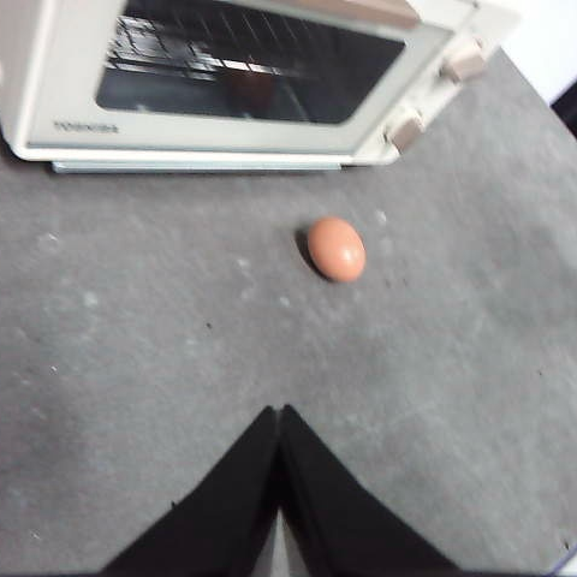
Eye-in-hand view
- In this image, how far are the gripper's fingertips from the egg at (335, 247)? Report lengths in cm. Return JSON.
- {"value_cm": 33.5}
